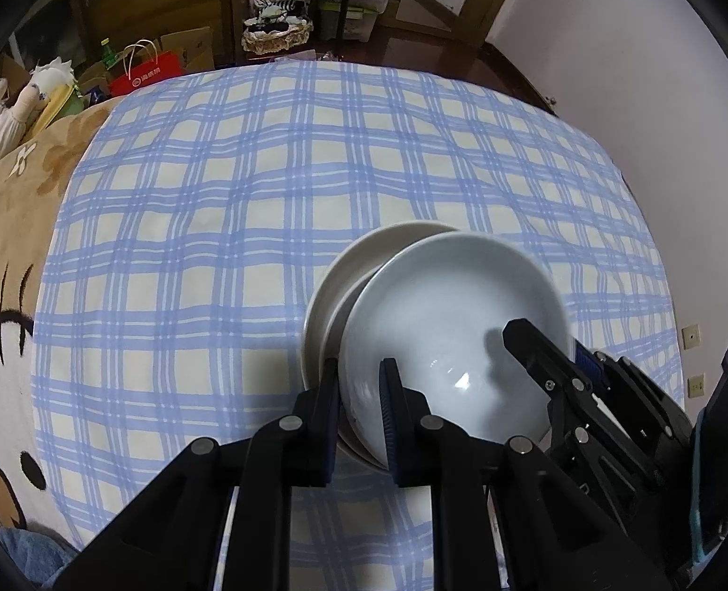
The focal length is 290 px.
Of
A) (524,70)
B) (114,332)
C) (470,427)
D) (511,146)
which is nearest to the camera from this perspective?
(470,427)

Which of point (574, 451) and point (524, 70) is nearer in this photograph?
point (574, 451)

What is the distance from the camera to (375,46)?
1.083m

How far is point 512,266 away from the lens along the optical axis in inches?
4.90

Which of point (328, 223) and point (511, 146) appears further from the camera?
point (511, 146)

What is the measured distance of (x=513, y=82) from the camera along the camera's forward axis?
1243mm

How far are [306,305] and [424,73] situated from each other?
0.346 meters

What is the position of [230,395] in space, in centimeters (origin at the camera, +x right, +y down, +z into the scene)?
(-8.1, 6.1, 15.7)

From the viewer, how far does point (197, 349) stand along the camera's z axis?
0.533ft

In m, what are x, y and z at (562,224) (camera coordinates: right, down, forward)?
(0.213, -0.075, 0.252)

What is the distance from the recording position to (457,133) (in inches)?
10.64

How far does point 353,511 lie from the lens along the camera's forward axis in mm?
149

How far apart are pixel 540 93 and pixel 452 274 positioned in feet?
5.784

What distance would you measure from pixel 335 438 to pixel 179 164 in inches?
10.26

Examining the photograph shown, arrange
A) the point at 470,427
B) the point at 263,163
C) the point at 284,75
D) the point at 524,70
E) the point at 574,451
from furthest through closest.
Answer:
the point at 524,70
the point at 284,75
the point at 263,163
the point at 470,427
the point at 574,451

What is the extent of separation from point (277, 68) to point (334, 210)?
0.222 metres

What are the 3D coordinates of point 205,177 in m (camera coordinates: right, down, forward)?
(-0.136, -0.102, 0.209)

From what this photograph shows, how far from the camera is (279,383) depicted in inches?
6.51

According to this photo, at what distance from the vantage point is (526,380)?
0.422 feet

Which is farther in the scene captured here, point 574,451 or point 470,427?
point 470,427

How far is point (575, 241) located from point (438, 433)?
11.40 inches

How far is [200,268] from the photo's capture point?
0.181 meters

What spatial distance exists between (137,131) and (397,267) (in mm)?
324
